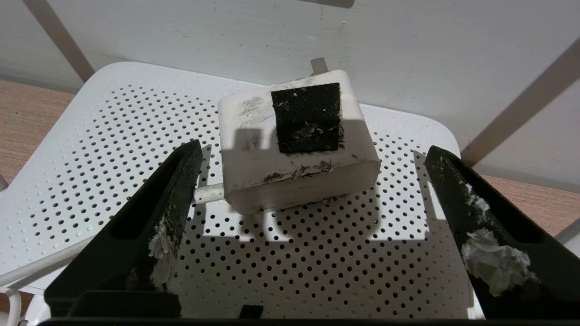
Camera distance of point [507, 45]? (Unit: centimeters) 11.9 centimeters
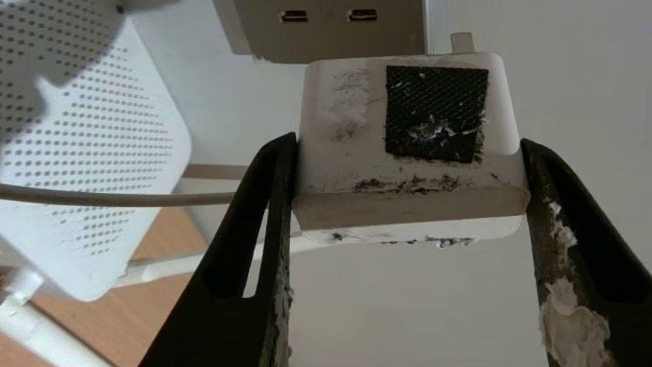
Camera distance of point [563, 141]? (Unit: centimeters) 28.5 centimeters
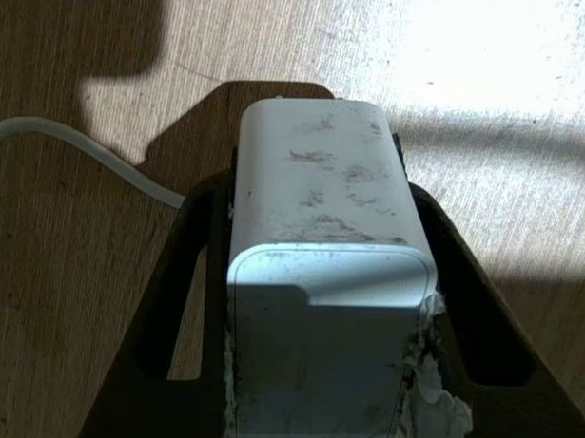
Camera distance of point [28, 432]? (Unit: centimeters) 15.7 centimeters
